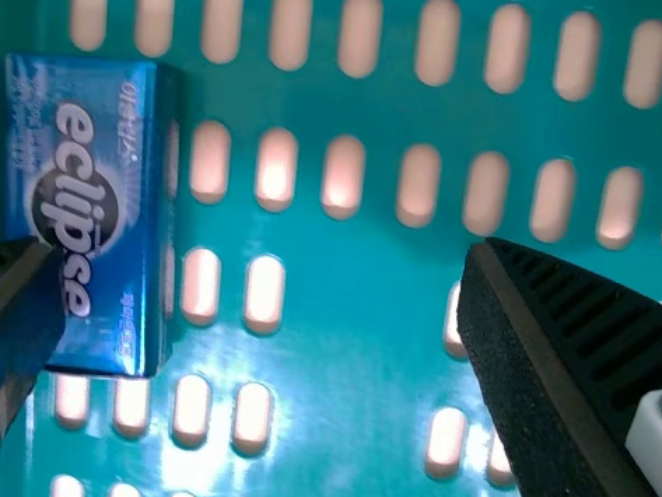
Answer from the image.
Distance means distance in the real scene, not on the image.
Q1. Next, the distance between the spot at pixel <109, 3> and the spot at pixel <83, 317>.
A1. 75 millimeters

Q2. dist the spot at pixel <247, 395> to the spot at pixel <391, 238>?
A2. 57 millimeters

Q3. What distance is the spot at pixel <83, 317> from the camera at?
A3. 125 millimeters

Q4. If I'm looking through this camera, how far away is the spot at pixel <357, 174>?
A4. 136 millimeters

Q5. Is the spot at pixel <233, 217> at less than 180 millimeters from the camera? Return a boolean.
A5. True

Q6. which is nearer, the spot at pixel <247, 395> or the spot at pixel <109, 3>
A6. The spot at pixel <109, 3>

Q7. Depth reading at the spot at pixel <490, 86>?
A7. 132 millimeters

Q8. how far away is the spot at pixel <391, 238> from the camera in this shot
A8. 140 millimeters

